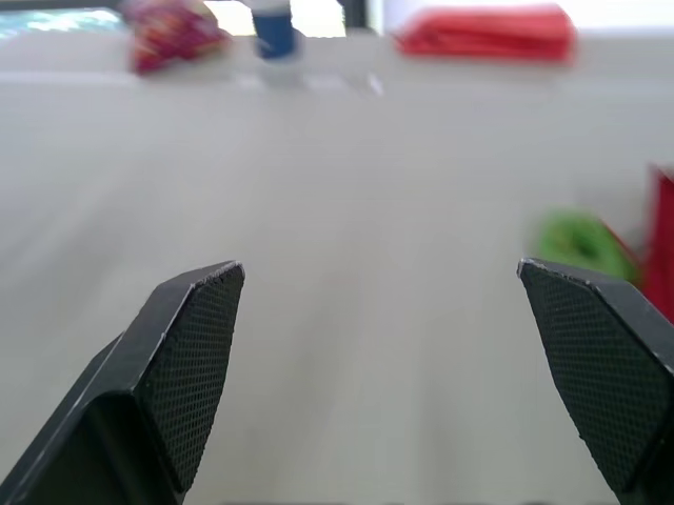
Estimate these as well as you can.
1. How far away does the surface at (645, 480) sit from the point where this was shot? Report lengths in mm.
62
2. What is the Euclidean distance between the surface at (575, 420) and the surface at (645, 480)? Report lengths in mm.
17
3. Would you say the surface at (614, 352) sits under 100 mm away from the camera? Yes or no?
yes
